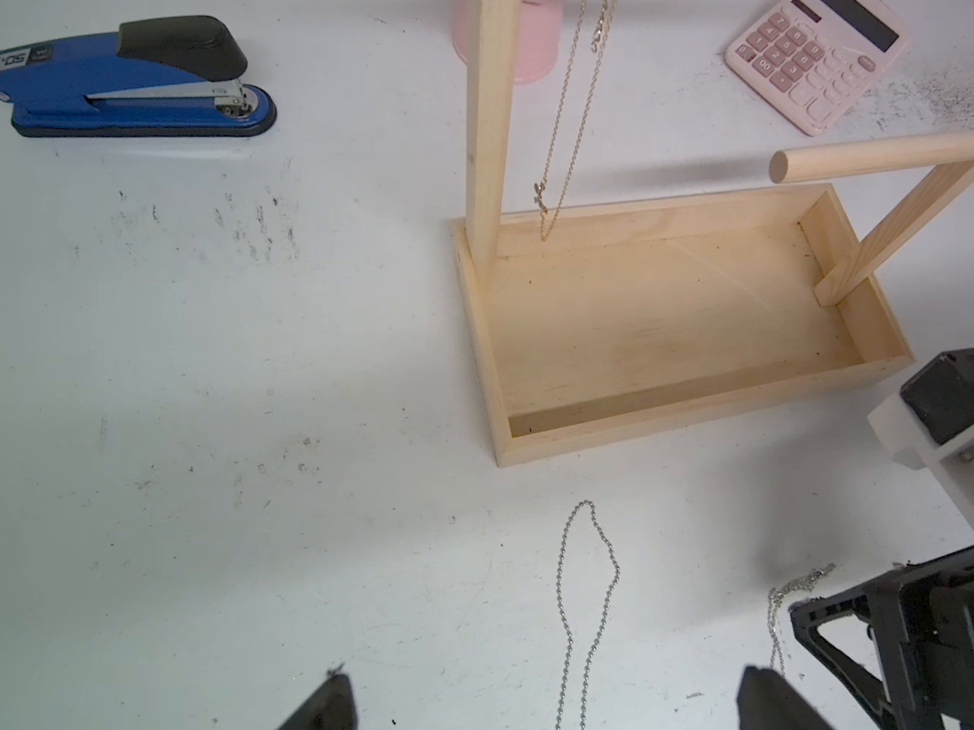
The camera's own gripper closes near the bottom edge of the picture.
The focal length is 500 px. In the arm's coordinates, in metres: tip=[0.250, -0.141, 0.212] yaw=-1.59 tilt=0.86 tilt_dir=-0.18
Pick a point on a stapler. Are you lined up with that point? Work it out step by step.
Stapler: at (147, 78)
Going straight down, the gripper lands at: (490, 649)
Offset right in the picture ≈ -0.233 m
Offset up in the picture ≈ 0.311 m
Picture right, in the arm's axes = (cos(yaw), sin(yaw)) = (cos(-1.59), sin(-1.59)) = (-0.019, -1.000)
Picture up, in the arm's axes = (-sin(yaw), cos(yaw)) = (1.000, -0.019)
Move = offset right * picture right + offset up * picture up = -0.233 * (-0.019, -1.000) + 0.311 * (1.000, -0.019) = (0.315, 0.227) m
Target = tip + move = (0.250, -0.141) + (0.315, 0.227) = (0.565, 0.086) m
Distance to move = sqrt(0.315^2 + 0.227^2) = 0.388 m
Lined up (within 0.02 m)? 0.388 >= 0.02, so no
